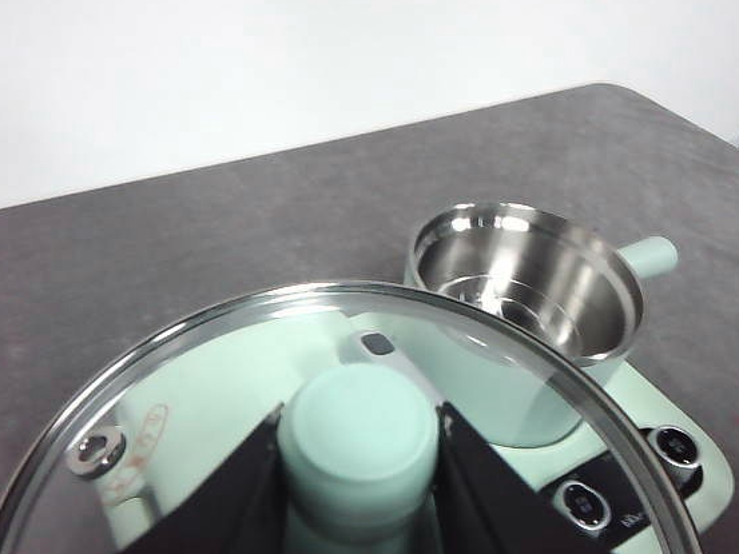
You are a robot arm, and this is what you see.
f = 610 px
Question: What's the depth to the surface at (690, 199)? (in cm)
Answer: Roughly 77.8 centimetres from the viewpoint.

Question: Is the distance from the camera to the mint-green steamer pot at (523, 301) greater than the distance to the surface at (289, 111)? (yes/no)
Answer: No.

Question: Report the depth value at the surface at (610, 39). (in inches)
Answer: The depth is 37.9 inches.

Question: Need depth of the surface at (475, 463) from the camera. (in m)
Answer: Looks like 0.094 metres.

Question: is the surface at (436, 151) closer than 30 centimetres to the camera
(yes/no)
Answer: No.

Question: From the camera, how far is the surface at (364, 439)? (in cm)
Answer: Estimated at 10.5 centimetres.

